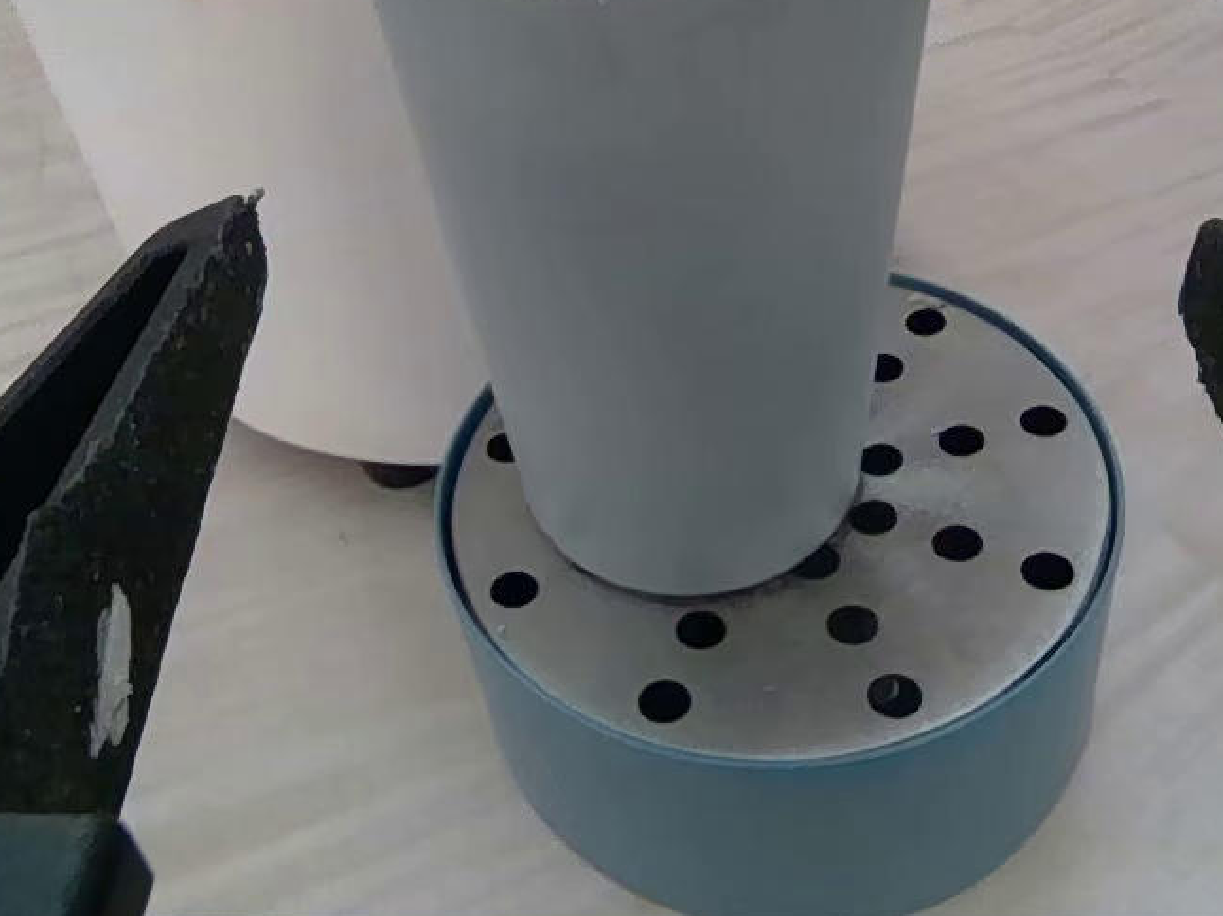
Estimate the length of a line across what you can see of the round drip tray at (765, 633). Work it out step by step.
Actual span ≈ 10.8 cm
Edges: (490, 710), (1123, 534)
Span in pixels = √((1123 − 490)² + (710 − 534)²) = 657 px
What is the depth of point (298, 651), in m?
0.262
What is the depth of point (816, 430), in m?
0.190
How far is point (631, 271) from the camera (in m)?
0.159
